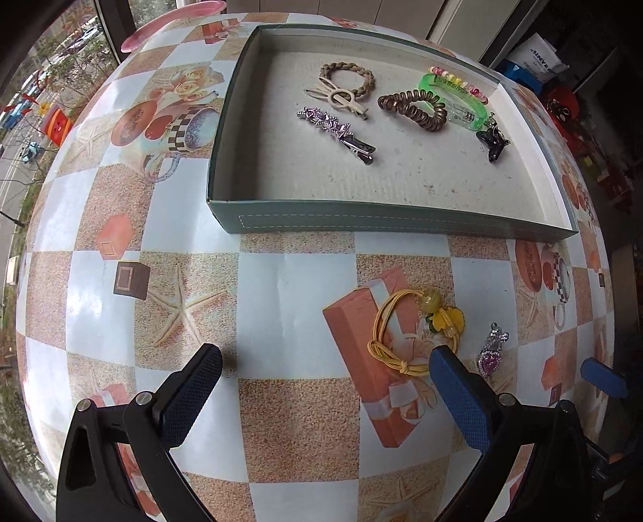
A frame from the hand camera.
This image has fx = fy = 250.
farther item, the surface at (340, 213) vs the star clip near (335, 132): The star clip near (335, 132).
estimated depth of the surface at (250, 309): 12.1 cm.
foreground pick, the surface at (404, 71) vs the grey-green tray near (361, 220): The grey-green tray near (361, 220).
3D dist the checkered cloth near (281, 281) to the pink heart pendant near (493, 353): 13.8 cm.
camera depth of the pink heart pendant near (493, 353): 12.6 cm.
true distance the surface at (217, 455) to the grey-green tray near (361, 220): 14.9 cm.
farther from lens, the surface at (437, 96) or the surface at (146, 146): The surface at (437, 96).
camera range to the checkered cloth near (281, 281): 12.7 cm.
